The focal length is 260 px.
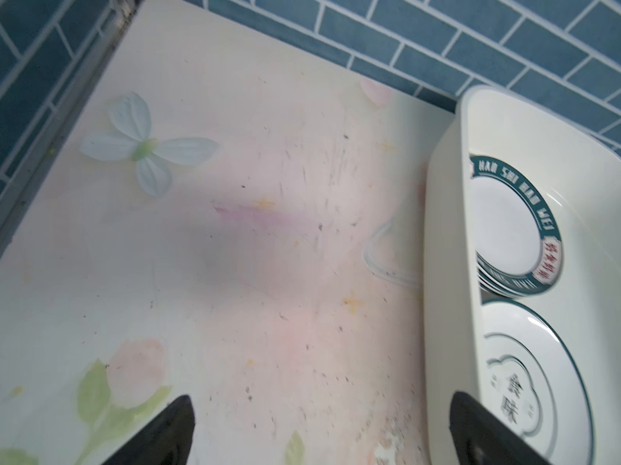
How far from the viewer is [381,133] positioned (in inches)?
15.01

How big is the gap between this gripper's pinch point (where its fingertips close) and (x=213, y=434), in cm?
16.0

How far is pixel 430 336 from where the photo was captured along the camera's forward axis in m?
0.25

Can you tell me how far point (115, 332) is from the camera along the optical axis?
211 millimetres

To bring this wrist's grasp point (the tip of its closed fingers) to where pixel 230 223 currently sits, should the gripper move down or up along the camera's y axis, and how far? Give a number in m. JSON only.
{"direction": "up", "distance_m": 0.065}

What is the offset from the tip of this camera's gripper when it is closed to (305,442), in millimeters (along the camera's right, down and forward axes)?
(-7, 106, 117)

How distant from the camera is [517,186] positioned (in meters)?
0.36

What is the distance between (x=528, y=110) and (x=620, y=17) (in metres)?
0.15

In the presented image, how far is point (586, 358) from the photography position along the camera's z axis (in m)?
0.32

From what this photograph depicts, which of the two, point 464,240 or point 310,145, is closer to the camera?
point 464,240

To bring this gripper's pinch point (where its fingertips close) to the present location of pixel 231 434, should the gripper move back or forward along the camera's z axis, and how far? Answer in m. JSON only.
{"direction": "forward", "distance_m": 0.109}

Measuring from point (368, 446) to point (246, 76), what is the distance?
41.3 centimetres

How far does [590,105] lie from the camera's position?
1.411 ft

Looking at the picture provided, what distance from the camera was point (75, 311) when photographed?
0.21 m

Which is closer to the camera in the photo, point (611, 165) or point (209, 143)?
point (209, 143)

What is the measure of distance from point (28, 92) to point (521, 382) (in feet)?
1.92

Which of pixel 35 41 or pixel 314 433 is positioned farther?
pixel 35 41

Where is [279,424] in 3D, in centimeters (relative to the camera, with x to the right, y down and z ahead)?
(-2.5, 15.0, 20.8)

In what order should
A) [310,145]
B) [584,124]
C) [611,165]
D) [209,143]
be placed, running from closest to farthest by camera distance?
1. [209,143]
2. [310,145]
3. [611,165]
4. [584,124]

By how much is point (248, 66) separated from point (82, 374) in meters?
0.36

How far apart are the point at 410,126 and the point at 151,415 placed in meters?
0.45

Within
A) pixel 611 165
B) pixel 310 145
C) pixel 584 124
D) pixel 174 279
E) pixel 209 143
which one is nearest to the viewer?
pixel 174 279

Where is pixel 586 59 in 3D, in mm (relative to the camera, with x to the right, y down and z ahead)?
(396, -231, 380)

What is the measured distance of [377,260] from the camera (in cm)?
29.6

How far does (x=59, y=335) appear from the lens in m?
0.20

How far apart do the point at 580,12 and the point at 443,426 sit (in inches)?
19.24

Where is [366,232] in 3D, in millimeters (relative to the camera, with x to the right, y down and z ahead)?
(67, 2, 307)
